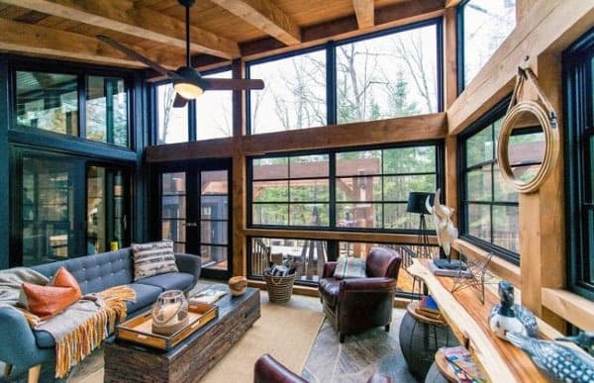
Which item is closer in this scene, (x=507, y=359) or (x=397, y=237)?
(x=507, y=359)

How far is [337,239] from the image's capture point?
3783 mm

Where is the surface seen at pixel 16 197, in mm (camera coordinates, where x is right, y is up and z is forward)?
(-3691, -78, 3434)

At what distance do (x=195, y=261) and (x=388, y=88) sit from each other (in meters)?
3.58

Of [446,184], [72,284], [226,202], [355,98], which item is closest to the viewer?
[72,284]

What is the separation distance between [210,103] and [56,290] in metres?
3.56

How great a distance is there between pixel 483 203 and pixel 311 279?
8.18ft

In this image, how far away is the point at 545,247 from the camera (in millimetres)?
1401

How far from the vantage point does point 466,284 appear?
1.83 metres

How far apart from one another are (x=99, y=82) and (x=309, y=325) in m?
5.07

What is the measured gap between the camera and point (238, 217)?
4.29m

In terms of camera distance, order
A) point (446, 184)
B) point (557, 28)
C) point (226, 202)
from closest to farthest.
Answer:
point (557, 28), point (446, 184), point (226, 202)

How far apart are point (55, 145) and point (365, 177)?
449 centimetres

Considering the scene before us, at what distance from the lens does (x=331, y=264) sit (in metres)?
3.30

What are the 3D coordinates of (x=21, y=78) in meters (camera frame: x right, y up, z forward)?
(-3.80, 1.55, 3.60)

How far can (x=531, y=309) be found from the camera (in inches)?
57.9

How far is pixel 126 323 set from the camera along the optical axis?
1968 mm

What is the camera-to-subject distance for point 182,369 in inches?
71.0

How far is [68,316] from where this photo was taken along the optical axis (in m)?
2.14

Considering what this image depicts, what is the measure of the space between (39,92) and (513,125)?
18.4 ft

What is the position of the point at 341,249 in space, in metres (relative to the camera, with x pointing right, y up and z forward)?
(0.65, -0.87, 3.88)

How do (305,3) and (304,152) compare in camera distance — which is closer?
(305,3)

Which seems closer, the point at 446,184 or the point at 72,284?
the point at 72,284
